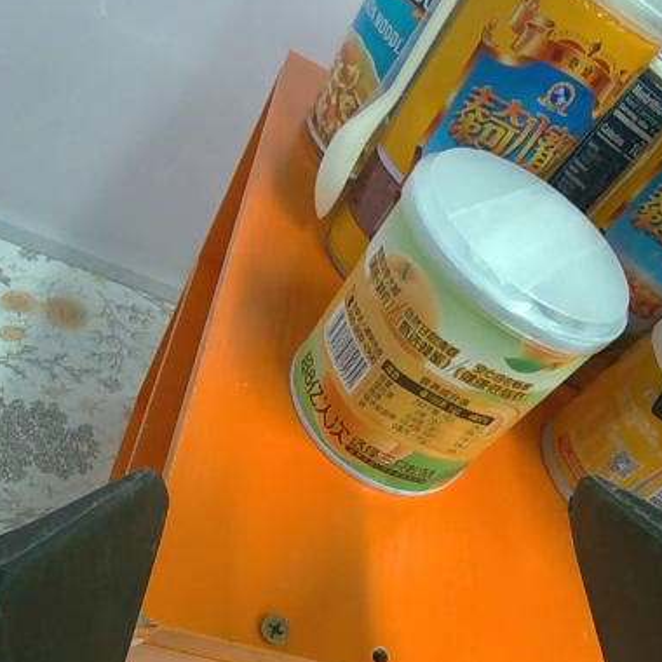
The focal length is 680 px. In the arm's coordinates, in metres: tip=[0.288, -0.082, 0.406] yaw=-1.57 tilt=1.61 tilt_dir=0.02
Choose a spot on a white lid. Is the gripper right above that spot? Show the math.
White lid: at (514, 246)
Spot straight below the gripper: (266, 587)
Offset right in the image ≈ 0.026 m
Offset up in the image ≈ 0.065 m
Image right, in the arm's axes = (cos(yaw), sin(yaw)) = (cos(-1.57), sin(-1.57)) = (0.001, -1.000)
Image up, in the arm's axes = (-sin(yaw), cos(yaw)) = (1.000, 0.001)
Move = offset right · image right + offset up · image up = 0.026 · (0.001, -1.000) + 0.065 · (1.000, 0.001) = (0.065, -0.026) m
New position = tip + move = (0.288, -0.082) + (0.065, -0.026) = (0.353, -0.108) m
Length of the move = √(0.065² + (-0.026)²) = 0.070 m
Lined up (within 0.02 m)? 0.070 ≥ 0.02, so no
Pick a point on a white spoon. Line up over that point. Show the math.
White spoon: at (351, 138)
Spot straight below the gripper: (266, 587)
Offset right in the image ≈ -0.005 m, ignoring height (the point only appears right of the landing spot because of the viewpoint)
Offset up in the image ≈ 0.164 m
Image right, in the arm's axes = (cos(yaw), sin(yaw)) = (cos(-1.57), sin(-1.57)) = (0.001, -1.000)
Image up, in the arm's axes = (-sin(yaw), cos(yaw)) = (1.000, 0.001)
Move = offset right · image right + offset up · image up = -0.005 · (0.001, -1.000) + 0.164 · (1.000, 0.001) = (0.164, 0.005) m
New position = tip + move = (0.288, -0.082) + (0.164, 0.005) = (0.452, -0.077) m
Length of the move = √(0.164² + 0.005²) = 0.164 m
Already lined up (within 0.02 m)? 0.164 ≥ 0.02, so no
